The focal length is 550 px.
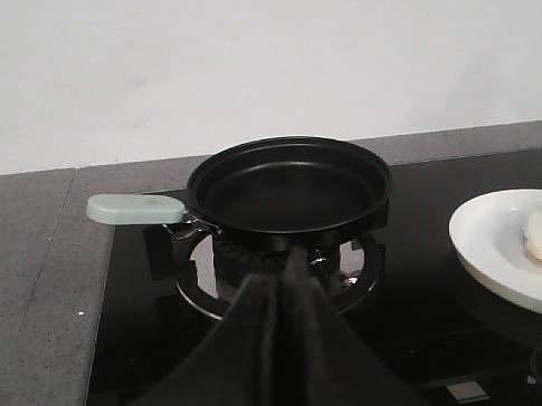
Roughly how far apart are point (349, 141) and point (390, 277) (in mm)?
315

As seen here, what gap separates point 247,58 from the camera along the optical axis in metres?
0.663

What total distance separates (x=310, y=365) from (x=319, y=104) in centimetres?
64.7

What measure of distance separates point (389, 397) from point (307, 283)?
41 millimetres

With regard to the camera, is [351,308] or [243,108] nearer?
[351,308]

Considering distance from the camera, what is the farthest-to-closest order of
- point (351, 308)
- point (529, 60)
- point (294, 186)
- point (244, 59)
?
point (529, 60)
point (244, 59)
point (294, 186)
point (351, 308)

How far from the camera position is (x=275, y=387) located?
0.087 m

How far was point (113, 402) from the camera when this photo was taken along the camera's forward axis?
36.5 cm

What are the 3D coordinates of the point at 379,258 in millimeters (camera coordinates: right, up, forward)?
(94, -48, 473)

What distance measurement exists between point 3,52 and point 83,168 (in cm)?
15.7

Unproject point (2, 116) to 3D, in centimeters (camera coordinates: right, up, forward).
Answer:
(-31.1, 10.1, 64.9)

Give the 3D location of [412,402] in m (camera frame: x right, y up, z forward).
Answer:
(0.018, -0.026, 0.071)

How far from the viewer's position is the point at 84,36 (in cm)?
61.9

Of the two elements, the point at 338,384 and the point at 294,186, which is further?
the point at 294,186

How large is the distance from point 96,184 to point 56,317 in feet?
0.780

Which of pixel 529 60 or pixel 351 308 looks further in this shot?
pixel 529 60

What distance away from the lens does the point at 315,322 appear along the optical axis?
0.310 feet

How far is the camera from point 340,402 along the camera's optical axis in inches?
2.78

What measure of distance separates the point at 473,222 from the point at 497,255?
43 millimetres

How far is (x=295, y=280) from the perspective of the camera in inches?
4.45

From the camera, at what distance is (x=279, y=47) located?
2.175 ft

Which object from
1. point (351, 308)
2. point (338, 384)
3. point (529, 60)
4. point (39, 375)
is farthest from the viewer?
point (529, 60)

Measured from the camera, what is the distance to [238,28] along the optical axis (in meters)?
0.643
